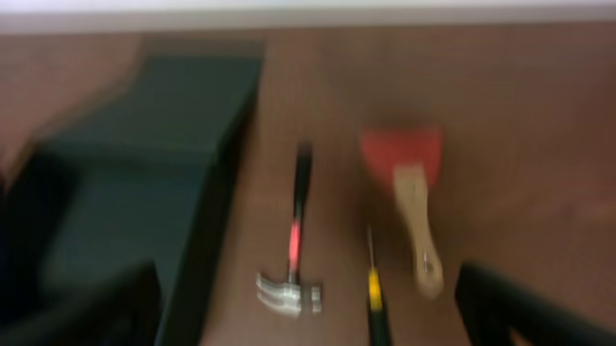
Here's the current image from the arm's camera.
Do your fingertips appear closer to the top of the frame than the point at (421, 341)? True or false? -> true
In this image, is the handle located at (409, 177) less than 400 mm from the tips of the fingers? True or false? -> true
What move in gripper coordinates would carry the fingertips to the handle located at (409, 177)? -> right 115 mm, down 80 mm, forward 244 mm
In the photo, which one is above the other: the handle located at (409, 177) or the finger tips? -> the handle located at (409, 177)
